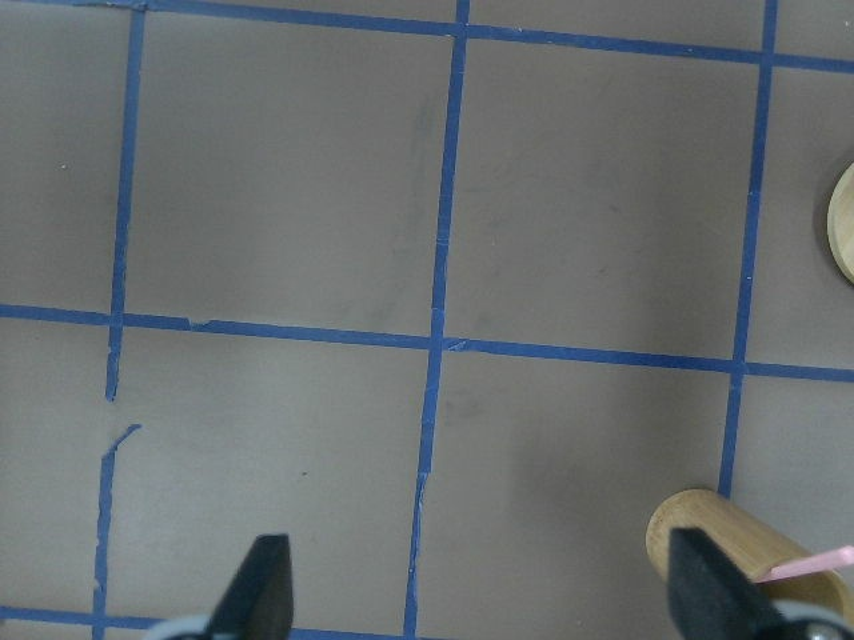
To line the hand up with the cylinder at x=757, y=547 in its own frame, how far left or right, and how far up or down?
Shift 19 cm right and 10 cm down.
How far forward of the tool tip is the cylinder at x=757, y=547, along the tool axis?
21 cm or so.
